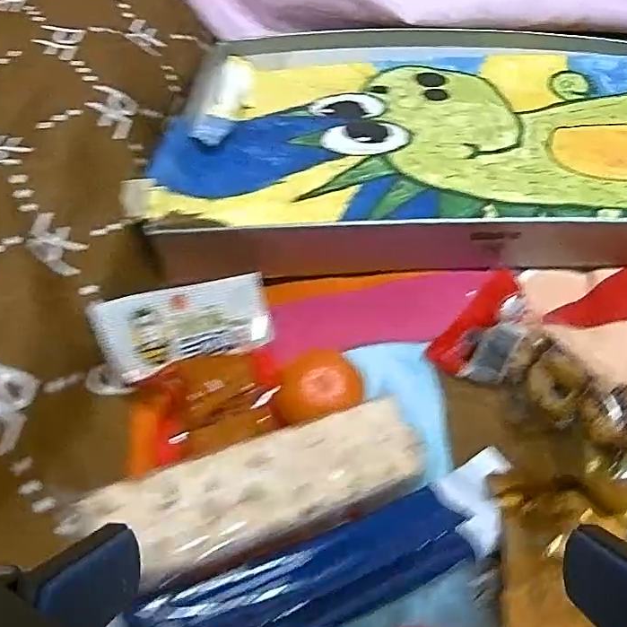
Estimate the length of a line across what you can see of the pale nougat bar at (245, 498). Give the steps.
Actual size ≈ 3.6 cm
Edge pixels: (229, 448), (262, 548)
Apparent size = √((262 - 229)² + (548 - 448)²) = 105 px
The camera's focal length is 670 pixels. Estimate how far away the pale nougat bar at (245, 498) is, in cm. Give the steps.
Distance = focal length × actual size / apparent size = 670 × 3.6 / 105 = 23.0 cm
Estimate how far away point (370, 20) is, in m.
0.49
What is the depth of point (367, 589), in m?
0.22
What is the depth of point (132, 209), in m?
0.31
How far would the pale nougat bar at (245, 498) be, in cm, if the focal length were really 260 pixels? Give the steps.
Distance = focal length × actual size / apparent size = 260 × 3.6 / 105 = 8.9 cm
